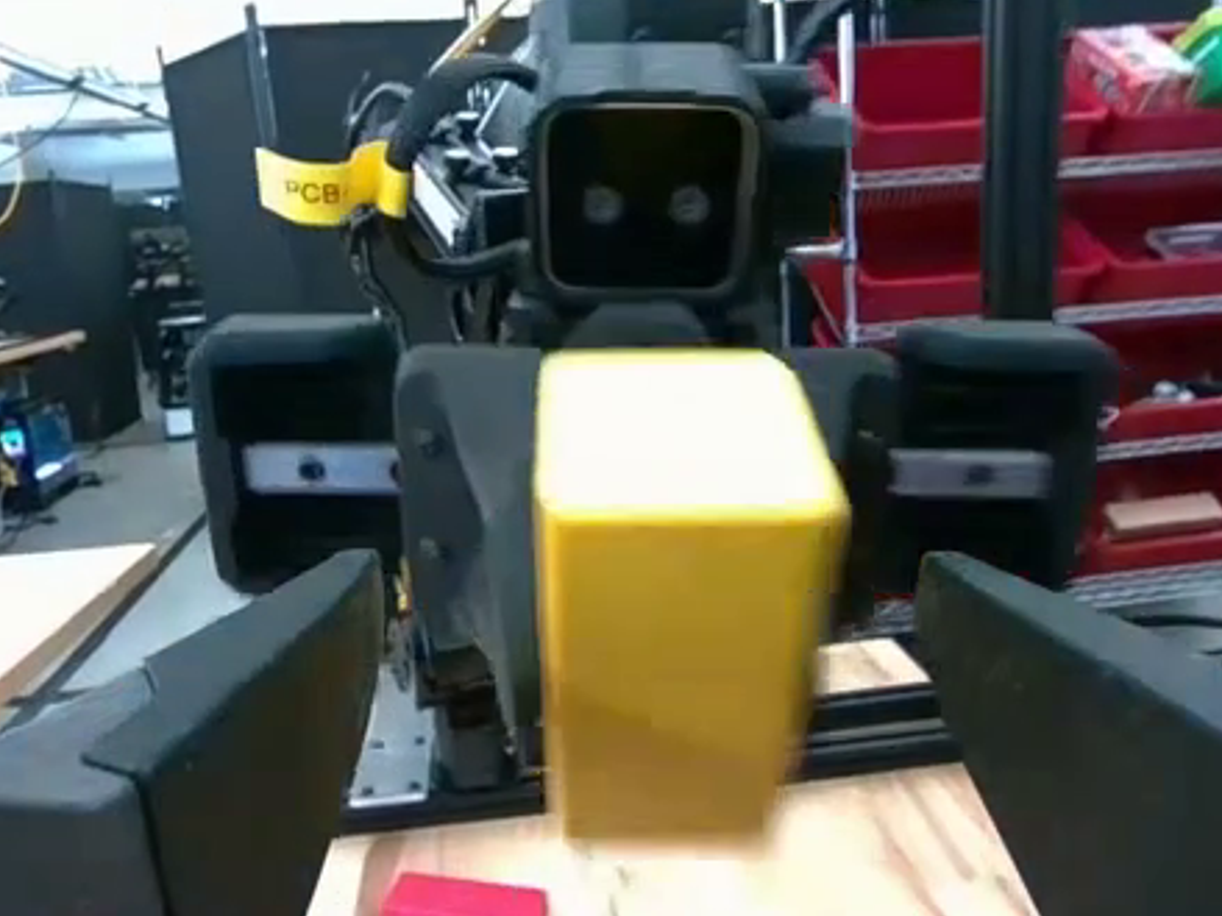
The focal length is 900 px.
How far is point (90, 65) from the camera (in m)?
4.167
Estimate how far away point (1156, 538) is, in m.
2.016
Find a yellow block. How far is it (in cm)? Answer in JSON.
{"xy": [688, 496], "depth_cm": 9.9}
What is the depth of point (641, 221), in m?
0.205
